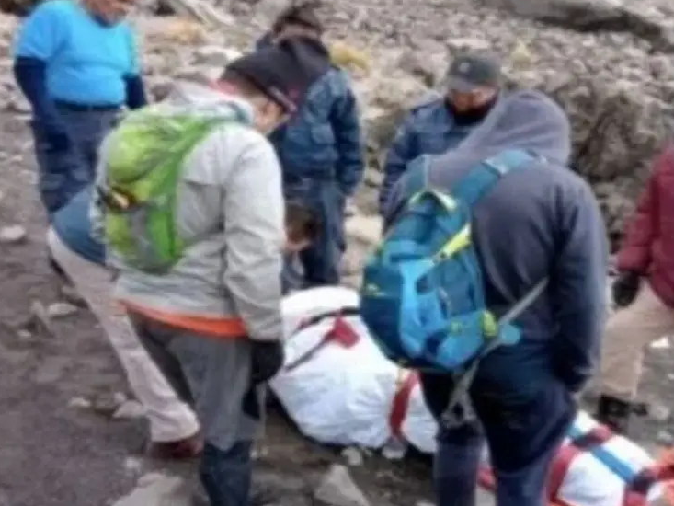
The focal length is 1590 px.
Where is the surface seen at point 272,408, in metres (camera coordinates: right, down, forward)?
(-0.27, 0.65, 6.62)

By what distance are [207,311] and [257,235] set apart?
334 millimetres

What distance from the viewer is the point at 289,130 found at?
7255 mm

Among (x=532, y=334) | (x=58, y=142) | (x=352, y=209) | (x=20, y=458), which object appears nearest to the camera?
(x=532, y=334)

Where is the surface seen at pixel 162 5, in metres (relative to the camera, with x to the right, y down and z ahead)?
(-1.93, -2.73, 17.64)

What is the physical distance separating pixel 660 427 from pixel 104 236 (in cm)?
325

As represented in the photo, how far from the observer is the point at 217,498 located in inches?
206

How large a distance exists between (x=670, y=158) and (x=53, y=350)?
9.20 feet

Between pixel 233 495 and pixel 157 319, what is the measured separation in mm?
651

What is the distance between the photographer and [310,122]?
7.25m

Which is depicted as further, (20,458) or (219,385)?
(20,458)

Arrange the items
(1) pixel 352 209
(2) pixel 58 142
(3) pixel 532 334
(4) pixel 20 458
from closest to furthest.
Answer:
(3) pixel 532 334, (4) pixel 20 458, (2) pixel 58 142, (1) pixel 352 209

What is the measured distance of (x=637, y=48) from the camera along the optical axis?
64.8 feet

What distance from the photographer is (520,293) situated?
470 cm

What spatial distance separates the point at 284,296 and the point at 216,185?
7.38 ft

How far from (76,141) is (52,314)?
810 mm

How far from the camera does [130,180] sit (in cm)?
494

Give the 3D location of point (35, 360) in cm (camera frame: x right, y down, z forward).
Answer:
(-131, 46, 693)

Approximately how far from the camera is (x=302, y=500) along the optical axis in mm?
5940

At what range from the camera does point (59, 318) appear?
291 inches

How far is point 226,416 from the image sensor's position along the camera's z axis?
5056 millimetres

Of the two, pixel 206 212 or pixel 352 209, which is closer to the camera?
pixel 206 212

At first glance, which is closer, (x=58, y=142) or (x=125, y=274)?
(x=125, y=274)
